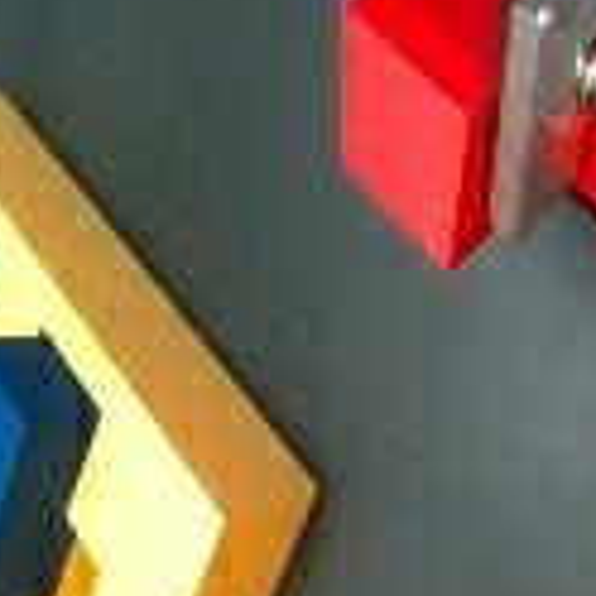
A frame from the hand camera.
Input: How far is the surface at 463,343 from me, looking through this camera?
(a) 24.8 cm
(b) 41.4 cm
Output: (a) 24.8 cm
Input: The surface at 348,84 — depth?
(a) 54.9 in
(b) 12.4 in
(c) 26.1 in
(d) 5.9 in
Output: (d) 5.9 in
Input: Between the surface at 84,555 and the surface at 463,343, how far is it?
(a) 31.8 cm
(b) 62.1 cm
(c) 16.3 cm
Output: (c) 16.3 cm
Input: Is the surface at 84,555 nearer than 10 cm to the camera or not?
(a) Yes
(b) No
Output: (b) No
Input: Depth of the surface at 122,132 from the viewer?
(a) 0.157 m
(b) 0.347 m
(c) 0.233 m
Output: (b) 0.347 m
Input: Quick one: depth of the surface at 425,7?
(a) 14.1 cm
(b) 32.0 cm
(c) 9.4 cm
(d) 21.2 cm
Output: (a) 14.1 cm
